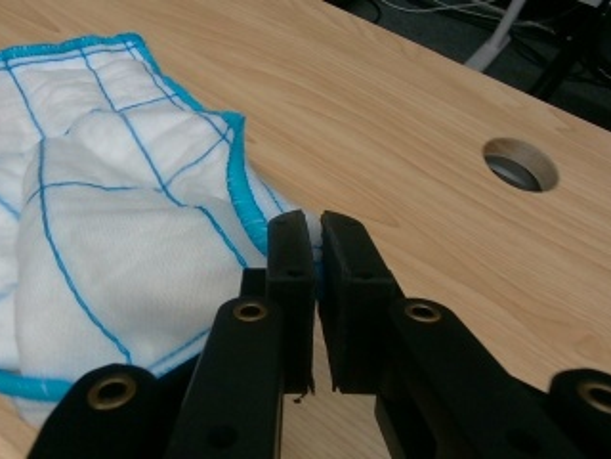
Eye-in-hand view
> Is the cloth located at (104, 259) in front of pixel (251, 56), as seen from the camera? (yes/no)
yes
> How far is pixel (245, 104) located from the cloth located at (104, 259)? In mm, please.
152mm
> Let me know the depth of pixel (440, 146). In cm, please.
28.2cm
